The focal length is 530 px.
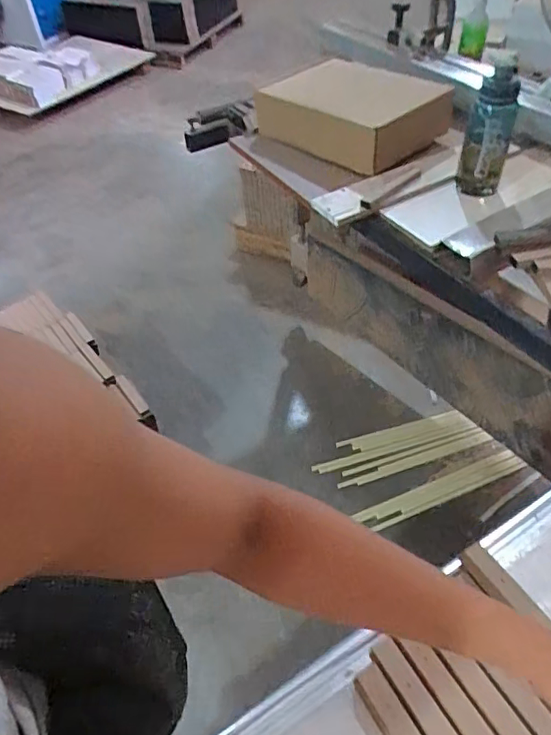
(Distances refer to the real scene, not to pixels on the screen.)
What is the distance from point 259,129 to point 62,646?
3.830ft

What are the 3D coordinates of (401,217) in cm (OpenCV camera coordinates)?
(25.5, -30.3, 108.1)

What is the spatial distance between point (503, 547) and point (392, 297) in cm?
109.2

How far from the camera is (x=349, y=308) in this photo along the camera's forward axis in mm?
1733

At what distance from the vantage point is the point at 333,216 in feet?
3.348

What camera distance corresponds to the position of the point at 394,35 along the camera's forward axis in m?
1.296

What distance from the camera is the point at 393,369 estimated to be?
1.720m

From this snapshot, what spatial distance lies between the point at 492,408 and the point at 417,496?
12.64 inches

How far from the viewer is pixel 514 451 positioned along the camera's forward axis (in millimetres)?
1493

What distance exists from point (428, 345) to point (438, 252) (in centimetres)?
66.1

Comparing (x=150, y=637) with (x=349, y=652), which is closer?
(x=150, y=637)

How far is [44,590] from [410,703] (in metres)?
0.313

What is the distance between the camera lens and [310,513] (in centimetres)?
36.1

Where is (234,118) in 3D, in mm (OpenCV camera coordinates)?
(-107, -651, 1395)

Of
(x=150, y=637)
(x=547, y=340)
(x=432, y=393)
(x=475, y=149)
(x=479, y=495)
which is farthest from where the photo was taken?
(x=432, y=393)

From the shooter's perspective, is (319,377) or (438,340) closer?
(438,340)

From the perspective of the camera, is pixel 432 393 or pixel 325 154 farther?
pixel 432 393

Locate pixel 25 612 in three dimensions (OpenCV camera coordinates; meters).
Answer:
(-0.184, 0.180, 0.392)

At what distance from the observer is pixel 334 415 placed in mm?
1814

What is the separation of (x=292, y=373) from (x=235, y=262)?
65.2cm

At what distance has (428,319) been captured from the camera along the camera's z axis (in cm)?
151.9

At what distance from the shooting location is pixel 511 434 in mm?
1472

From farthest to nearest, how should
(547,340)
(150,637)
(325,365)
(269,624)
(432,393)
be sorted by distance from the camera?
(325,365) > (432,393) > (269,624) > (547,340) > (150,637)
